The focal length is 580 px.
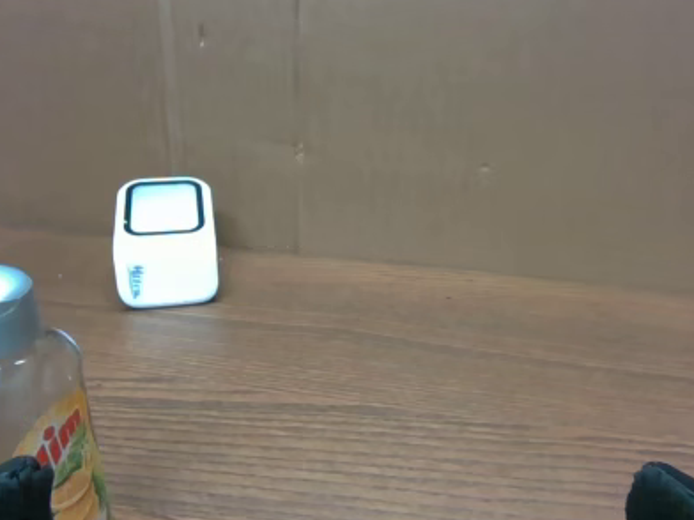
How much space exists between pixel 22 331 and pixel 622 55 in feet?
1.716

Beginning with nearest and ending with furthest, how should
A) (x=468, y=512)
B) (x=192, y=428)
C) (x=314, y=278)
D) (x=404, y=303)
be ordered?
(x=468, y=512)
(x=192, y=428)
(x=404, y=303)
(x=314, y=278)

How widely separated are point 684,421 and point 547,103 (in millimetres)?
306

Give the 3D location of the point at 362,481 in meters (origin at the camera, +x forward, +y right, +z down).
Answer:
(0.337, 0.009, 0.132)

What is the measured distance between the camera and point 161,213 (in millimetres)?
544

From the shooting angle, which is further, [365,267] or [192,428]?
[365,267]

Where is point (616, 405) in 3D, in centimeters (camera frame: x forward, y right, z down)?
(41.0, 19.7, 10.6)

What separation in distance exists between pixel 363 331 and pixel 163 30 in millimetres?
369

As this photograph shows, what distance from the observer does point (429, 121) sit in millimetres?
573

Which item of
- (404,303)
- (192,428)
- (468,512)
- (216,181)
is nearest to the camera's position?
(468,512)

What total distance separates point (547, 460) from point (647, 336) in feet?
0.682

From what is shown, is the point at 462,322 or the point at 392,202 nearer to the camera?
the point at 462,322

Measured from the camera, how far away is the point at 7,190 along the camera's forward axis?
70.4 centimetres

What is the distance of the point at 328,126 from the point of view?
1.952 feet

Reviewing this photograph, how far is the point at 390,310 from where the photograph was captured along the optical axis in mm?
535

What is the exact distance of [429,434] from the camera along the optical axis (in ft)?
1.243

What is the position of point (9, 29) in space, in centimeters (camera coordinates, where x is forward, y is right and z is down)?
(62.6, -36.3, -24.8)

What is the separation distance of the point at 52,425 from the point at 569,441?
0.309 meters

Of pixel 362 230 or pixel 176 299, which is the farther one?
pixel 362 230

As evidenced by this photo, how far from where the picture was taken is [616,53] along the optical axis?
1.699 feet

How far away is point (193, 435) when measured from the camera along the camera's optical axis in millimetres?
372

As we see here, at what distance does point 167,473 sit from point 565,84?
469 millimetres

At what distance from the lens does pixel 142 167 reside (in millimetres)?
655
